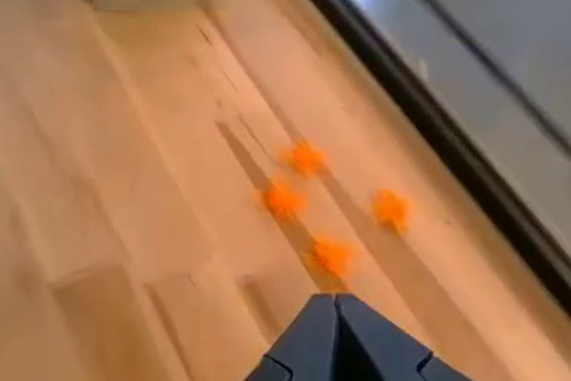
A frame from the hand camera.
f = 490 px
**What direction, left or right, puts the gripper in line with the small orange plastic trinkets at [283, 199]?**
Left.

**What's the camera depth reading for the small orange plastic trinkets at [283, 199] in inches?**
Roughly 12.6 inches.

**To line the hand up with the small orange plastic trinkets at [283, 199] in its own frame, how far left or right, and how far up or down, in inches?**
Left 0.7 inches, then down 1.4 inches.

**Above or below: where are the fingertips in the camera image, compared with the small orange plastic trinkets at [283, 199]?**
Below.

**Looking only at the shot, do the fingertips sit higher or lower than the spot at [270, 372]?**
Higher.

